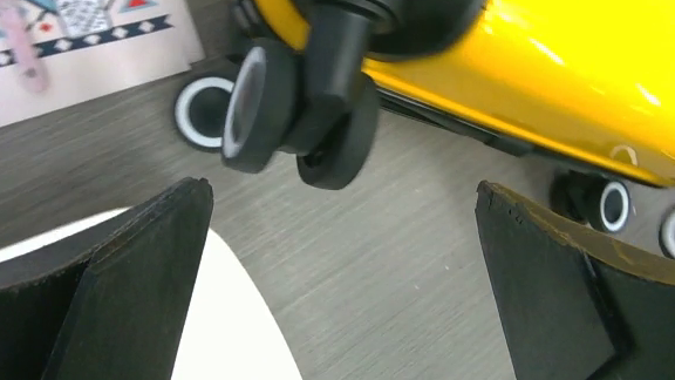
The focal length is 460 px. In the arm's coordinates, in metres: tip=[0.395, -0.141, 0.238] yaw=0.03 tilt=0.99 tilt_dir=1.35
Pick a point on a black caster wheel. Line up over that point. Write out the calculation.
Black caster wheel: at (334, 163)
Going straight down, the gripper lands at: (303, 180)
Error right in the image ≈ 0.009 m
Error up in the image ≈ 0.008 m
Image right, in the arm's axes = (cos(yaw), sin(yaw)) = (cos(0.03), sin(0.03)) = (1.000, 0.030)
Image up, in the arm's axes = (-sin(yaw), cos(yaw)) = (-0.030, 1.000)
Move = error right * image right + error up * image up = 0.009 * (1.000, 0.030) + 0.008 * (-0.030, 1.000) = (0.009, 0.008) m
Goal = tip + move = (0.395, -0.141) + (0.009, 0.008) = (0.404, -0.133) m
Length of the move = sqrt(0.009^2 + 0.008^2) = 0.012 m
Lined up before moving (within 0.02 m)? 0.012 < 0.02, so yes
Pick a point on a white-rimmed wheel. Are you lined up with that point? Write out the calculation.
White-rimmed wheel: at (202, 103)
Going straight down, the gripper lands at: (303, 180)
Error right in the image ≈ -0.032 m
Error up in the image ≈ 0.050 m
Image right, in the arm's axes = (cos(yaw), sin(yaw)) = (cos(0.03), sin(0.03)) = (1.000, 0.030)
Image up, in the arm's axes = (-sin(yaw), cos(yaw)) = (-0.030, 1.000)
Move = error right * image right + error up * image up = -0.032 * (1.000, 0.030) + 0.050 * (-0.030, 1.000) = (-0.034, 0.049) m
Goal = tip + move = (0.395, -0.141) + (-0.034, 0.049) = (0.361, -0.092) m
Length of the move = sqrt((-0.034)^2 + 0.049^2) = 0.060 m
Lined up (within 0.02 m)? 0.060 >= 0.02, so no
